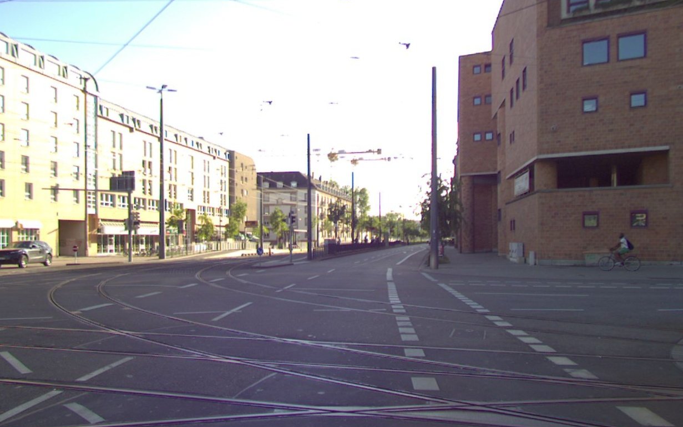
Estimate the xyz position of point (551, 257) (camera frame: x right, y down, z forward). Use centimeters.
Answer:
(1250, 264, 3447)

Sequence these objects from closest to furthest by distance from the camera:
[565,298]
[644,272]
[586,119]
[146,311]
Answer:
[146,311], [565,298], [644,272], [586,119]

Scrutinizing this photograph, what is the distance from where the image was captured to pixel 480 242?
216 feet

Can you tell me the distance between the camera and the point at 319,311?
466 inches

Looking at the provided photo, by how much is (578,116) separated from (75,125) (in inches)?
2198

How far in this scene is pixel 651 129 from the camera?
32.7m

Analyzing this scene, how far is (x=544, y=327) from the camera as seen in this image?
365 inches

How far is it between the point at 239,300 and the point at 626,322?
905 centimetres

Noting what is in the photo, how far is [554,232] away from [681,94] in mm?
9663

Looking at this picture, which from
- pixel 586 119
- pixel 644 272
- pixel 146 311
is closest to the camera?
pixel 146 311

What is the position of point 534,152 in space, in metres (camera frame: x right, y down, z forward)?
(11.64, -3.58, 35.13)

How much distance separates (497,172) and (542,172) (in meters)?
14.3

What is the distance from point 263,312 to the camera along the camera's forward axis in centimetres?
1153

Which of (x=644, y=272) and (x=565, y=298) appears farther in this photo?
(x=644, y=272)

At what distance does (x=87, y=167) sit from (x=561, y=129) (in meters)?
55.7

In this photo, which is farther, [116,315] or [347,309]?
[347,309]

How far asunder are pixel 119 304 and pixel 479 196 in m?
56.9

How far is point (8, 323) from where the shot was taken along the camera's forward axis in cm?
1008

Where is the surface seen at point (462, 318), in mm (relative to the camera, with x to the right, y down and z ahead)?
(2230, 1907, 10492)

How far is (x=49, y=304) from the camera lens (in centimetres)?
1410

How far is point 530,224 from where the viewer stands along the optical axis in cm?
3594

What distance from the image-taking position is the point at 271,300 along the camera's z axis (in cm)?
1481

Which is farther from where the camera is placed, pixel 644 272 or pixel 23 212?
pixel 23 212
